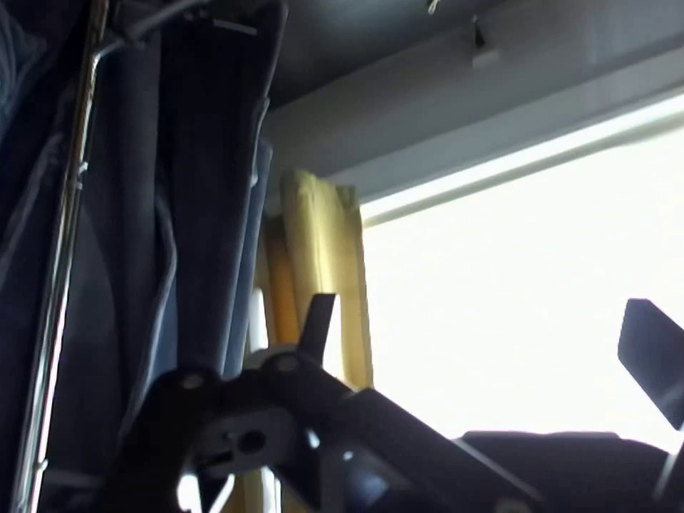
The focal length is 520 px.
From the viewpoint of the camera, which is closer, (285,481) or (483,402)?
(285,481)

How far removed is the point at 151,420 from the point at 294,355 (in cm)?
3.2

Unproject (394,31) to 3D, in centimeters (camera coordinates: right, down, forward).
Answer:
(13.9, -59.2, 137.0)

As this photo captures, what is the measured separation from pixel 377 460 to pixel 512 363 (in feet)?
3.89

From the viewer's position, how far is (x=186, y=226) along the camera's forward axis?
2.642 feet

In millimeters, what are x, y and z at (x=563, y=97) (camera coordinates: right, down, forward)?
(524, -375, 1201)

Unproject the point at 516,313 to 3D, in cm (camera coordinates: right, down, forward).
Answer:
(41.0, 13.3, 120.1)

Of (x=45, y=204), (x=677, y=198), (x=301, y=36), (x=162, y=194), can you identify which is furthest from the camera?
(x=301, y=36)

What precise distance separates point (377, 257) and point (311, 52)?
1.885 feet

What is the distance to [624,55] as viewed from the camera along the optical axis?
3.791ft

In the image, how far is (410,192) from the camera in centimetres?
132.7

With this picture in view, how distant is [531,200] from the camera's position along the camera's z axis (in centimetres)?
123.5

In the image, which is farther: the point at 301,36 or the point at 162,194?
the point at 301,36

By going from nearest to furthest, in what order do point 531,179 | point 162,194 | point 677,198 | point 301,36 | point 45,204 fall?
1. point 45,204
2. point 162,194
3. point 677,198
4. point 531,179
5. point 301,36

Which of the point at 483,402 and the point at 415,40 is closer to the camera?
the point at 483,402

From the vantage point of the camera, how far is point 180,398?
0.10m

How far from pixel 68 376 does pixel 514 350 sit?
91.9 centimetres

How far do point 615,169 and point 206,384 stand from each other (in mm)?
1255

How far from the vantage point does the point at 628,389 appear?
1052 millimetres

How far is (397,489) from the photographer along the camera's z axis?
0.08 metres

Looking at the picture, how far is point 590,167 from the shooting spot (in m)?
1.18

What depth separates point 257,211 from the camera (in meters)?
0.90

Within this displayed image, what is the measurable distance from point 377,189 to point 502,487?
4.313ft
